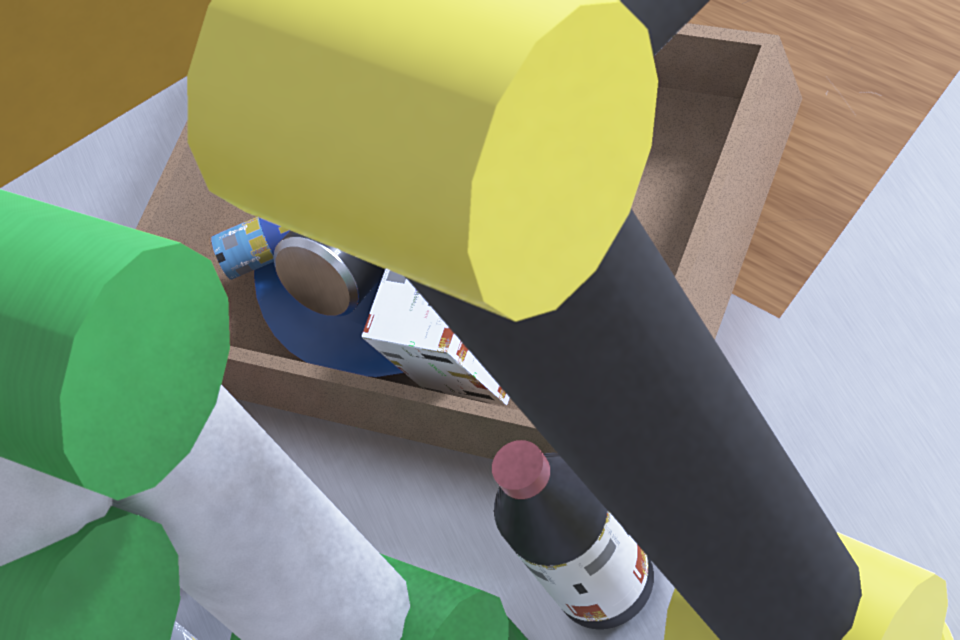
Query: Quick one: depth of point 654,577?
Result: approx. 1.38 m
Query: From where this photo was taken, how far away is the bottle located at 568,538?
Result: approx. 1.27 m
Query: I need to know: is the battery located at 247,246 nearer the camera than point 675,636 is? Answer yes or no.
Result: no
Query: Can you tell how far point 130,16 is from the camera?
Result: approx. 2.83 m
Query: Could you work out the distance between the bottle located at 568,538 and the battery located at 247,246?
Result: approx. 0.38 m
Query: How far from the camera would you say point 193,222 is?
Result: approx. 1.59 m
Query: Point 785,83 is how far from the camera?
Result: approx. 1.48 m
